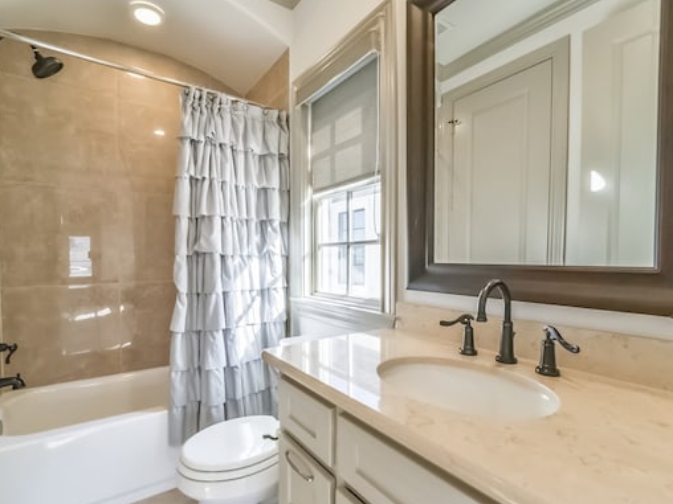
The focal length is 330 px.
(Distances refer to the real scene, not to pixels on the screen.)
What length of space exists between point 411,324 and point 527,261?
1.46ft

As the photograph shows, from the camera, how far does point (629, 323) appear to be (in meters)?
0.78

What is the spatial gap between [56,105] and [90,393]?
176 cm

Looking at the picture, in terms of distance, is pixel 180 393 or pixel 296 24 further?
pixel 296 24

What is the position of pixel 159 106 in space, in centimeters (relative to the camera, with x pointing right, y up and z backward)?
(-122, 100, -220)

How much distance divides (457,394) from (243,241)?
50.1 inches

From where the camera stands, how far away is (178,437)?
1.62m

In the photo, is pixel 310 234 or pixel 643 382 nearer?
pixel 643 382

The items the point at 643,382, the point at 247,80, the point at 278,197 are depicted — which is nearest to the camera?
the point at 643,382

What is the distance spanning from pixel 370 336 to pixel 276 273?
87 centimetres

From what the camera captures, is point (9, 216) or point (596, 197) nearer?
point (596, 197)

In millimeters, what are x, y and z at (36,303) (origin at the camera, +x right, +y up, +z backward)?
(-1759, -300, -1823)

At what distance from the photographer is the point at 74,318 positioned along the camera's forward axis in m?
1.94

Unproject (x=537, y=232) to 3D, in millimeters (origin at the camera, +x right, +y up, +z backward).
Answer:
(551, 56, -974)

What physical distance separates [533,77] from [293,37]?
147 cm

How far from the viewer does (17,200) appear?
1.77 metres

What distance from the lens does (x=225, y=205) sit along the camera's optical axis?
1.70 meters

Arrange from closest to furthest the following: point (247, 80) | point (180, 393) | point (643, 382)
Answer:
1. point (643, 382)
2. point (180, 393)
3. point (247, 80)

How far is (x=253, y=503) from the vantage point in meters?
1.24

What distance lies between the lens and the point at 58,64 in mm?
1687

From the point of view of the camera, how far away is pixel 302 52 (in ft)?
6.15

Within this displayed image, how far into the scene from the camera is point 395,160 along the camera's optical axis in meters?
1.34

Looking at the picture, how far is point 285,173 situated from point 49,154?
1405mm
